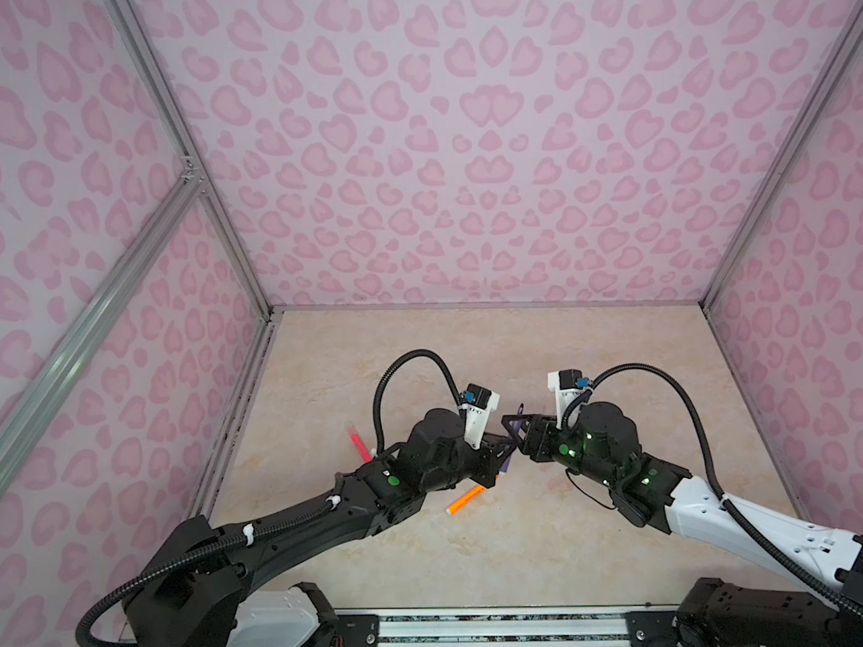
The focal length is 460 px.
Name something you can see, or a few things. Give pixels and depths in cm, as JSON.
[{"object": "aluminium base rail", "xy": [408, 639], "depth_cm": 76.2}]
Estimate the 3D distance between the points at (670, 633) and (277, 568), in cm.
63.8
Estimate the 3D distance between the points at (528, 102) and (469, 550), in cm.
84.3
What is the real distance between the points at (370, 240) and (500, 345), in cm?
40.3
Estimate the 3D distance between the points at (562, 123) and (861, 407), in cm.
74.5
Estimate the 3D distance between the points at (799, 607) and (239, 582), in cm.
59.6
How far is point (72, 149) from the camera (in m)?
0.680
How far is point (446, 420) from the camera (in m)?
0.622
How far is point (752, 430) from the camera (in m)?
1.004
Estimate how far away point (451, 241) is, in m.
1.117
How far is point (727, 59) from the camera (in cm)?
82.7
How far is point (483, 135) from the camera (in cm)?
92.8
